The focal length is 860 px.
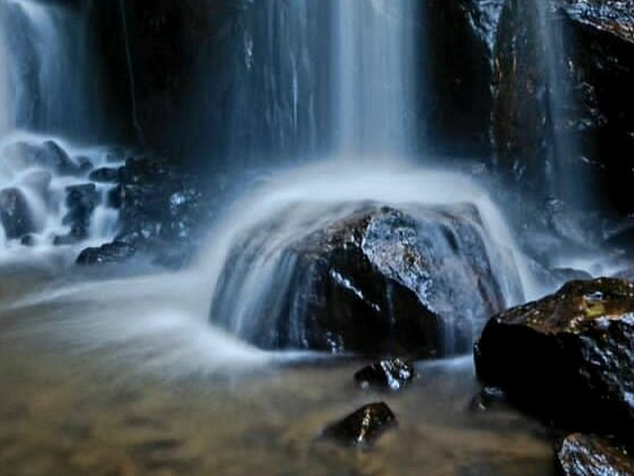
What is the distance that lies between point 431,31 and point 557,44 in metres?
1.33

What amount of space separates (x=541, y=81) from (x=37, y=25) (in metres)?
6.52

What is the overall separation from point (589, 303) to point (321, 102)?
5.15 metres

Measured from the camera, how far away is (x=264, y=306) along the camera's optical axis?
6.28 m

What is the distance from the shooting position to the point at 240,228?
8.04 meters

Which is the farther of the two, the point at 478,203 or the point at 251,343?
the point at 478,203

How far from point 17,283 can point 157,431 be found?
12.1 ft

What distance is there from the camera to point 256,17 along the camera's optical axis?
31.4 feet

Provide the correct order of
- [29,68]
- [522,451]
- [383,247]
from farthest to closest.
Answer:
[29,68] > [383,247] > [522,451]

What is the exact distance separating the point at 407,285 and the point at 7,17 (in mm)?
7346

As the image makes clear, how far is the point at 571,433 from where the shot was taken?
4.37 meters

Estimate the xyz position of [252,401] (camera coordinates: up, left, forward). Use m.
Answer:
(-1.00, 0.40, 5.28)

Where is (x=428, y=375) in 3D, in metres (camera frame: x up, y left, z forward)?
(-0.90, -0.73, 5.57)

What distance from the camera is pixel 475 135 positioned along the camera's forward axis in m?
8.80

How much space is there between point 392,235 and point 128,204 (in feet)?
13.6

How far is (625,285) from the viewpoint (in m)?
5.06

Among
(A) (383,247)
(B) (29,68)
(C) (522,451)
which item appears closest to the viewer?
(C) (522,451)

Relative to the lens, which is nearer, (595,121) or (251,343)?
(251,343)

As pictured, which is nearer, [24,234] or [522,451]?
[522,451]

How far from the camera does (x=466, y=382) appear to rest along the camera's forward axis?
5.44 m

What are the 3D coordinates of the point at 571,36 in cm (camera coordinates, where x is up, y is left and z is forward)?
(195, -246, 818)

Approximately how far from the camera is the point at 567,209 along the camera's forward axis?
8273 millimetres

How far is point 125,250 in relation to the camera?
28.5 ft
